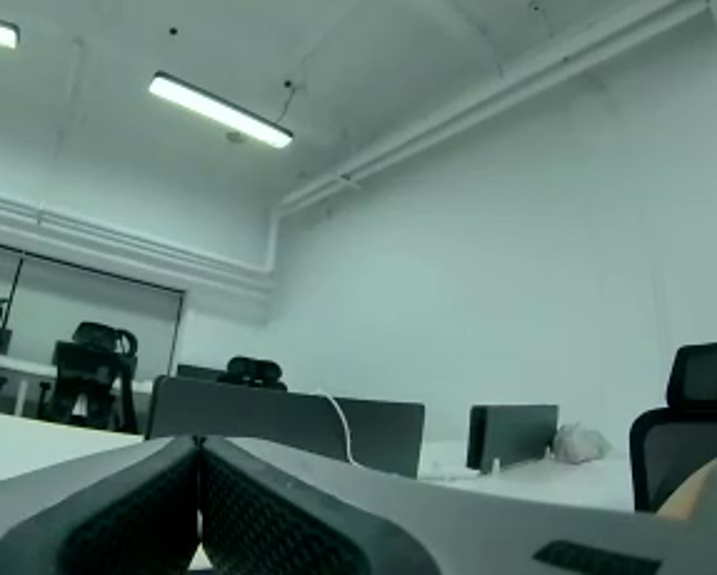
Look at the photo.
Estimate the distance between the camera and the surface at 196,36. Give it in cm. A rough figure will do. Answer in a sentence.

The surface at 196,36 sits about 233 centimetres away.

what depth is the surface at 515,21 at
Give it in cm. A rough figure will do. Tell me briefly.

Roughly 249 centimetres from the viewpoint.

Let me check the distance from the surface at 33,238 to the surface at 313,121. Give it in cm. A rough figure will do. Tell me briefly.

Roughly 285 centimetres.

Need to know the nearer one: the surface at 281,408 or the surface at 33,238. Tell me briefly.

The surface at 281,408.

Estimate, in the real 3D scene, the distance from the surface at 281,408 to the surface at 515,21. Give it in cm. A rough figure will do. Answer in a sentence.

The distance is about 302 centimetres.

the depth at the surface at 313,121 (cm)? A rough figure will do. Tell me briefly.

About 338 centimetres from the camera.

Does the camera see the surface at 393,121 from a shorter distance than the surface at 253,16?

No

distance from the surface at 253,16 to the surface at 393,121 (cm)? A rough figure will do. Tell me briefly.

Roughly 163 centimetres in a straight line.

